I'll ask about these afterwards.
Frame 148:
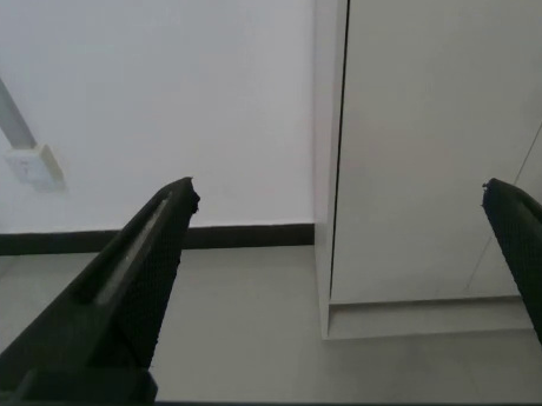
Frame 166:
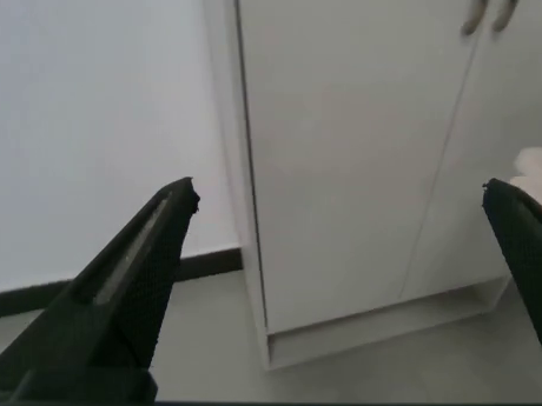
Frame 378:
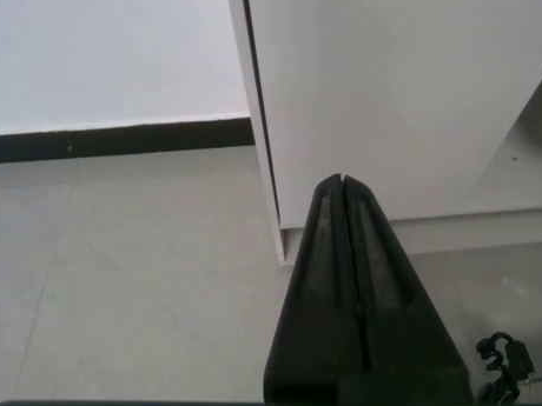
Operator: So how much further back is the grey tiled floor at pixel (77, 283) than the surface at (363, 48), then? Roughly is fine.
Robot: roughly 31 cm
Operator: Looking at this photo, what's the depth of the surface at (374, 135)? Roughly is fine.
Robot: roughly 31 cm
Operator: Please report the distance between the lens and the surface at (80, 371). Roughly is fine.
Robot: roughly 49 cm
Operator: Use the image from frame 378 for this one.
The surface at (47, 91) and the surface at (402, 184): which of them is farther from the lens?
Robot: the surface at (47, 91)
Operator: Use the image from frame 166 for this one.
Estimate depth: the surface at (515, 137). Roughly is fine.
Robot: roughly 41 cm
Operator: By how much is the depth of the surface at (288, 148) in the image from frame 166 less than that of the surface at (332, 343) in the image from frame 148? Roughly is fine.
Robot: 31 cm
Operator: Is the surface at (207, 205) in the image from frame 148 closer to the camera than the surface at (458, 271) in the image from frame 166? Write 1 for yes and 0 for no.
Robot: 0
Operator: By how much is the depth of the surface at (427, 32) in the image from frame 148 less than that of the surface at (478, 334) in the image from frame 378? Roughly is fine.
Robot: 16 cm
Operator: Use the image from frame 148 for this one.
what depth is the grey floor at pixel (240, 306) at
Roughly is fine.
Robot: roughly 71 cm
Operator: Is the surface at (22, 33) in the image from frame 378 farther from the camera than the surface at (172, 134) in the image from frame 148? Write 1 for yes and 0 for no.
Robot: 0
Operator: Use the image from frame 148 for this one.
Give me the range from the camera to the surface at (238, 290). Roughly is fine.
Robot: roughly 74 cm
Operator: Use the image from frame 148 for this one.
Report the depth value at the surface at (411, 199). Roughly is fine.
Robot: roughly 43 cm
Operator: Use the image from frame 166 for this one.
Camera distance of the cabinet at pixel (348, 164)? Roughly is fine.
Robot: roughly 37 cm
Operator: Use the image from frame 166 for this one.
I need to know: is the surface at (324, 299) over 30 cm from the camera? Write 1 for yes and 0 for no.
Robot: 1
